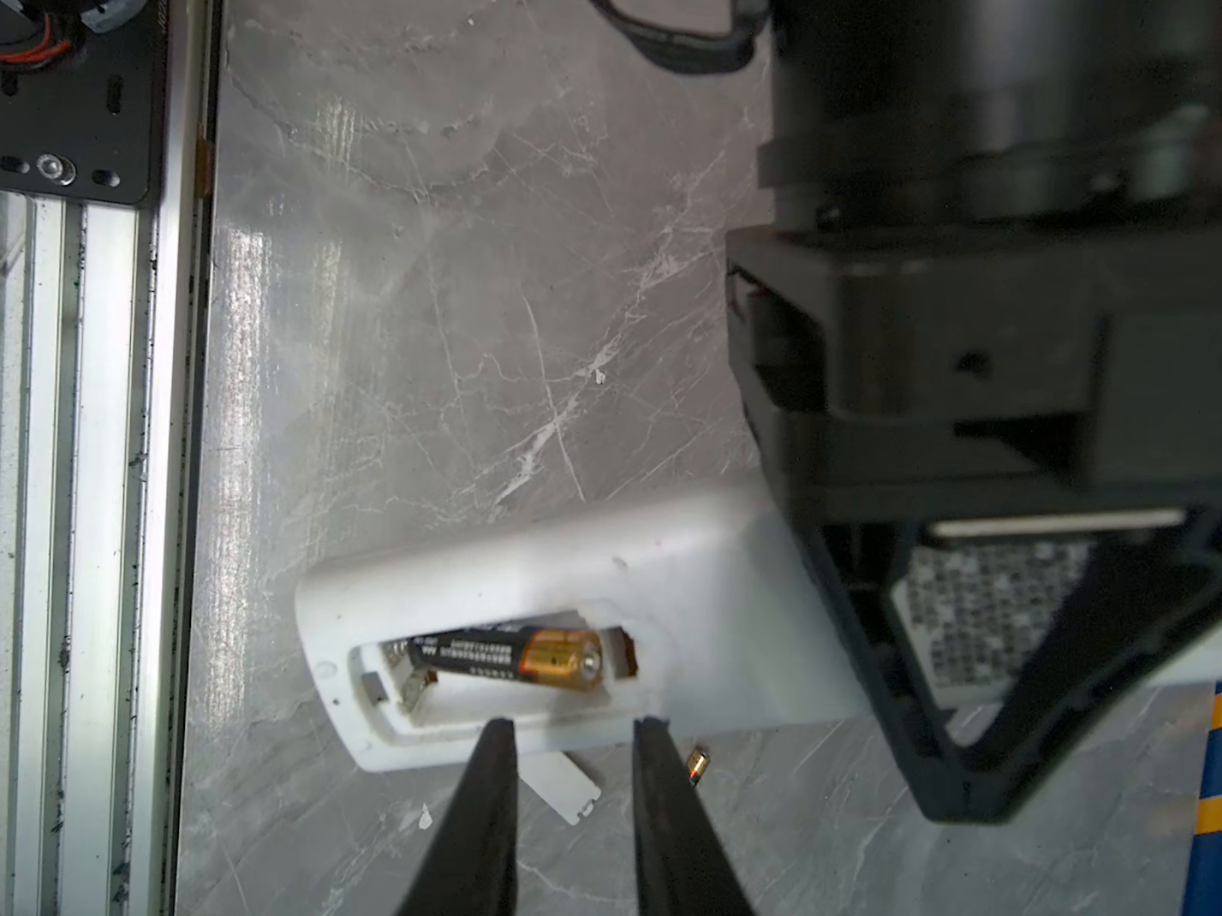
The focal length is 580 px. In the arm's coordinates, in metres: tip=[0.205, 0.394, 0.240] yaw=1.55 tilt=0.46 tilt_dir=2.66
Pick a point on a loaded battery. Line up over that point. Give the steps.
Loaded battery: at (511, 657)
Going straight down, the gripper lands at: (560, 695)
Error right in the image ≈ -0.009 m
Error up in the image ≈ 0.007 m
Image right, in the arm's axes = (cos(yaw), sin(yaw)) = (cos(1.55), sin(1.55)) = (0.021, 1.000)
Image up, in the arm's axes = (-sin(yaw), cos(yaw)) = (-1.000, 0.021)
Move = error right * image right + error up * image up = -0.009 * (0.021, 1.000) + 0.007 * (-1.000, 0.021) = (-0.007, -0.009) m
Goal = tip + move = (0.205, 0.394) + (-0.007, -0.009) = (0.198, 0.385) m
Length of the move = sqrt((-0.007)^2 + (-0.009)^2) = 0.011 m
Lined up before moving (within 0.02 m)? 0.011 < 0.02, so yes
